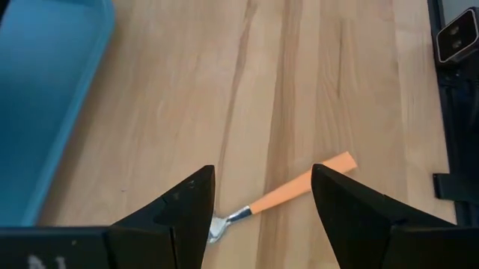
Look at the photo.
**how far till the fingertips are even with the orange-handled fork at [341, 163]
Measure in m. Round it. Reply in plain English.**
The fingertips would come level with the orange-handled fork at [341, 163] after a forward move of 0.13 meters.

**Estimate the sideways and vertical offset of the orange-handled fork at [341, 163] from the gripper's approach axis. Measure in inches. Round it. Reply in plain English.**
To center the orange-handled fork at [341, 163] on the tool axis, the gripper moves 4 inches right and 2 inches down.

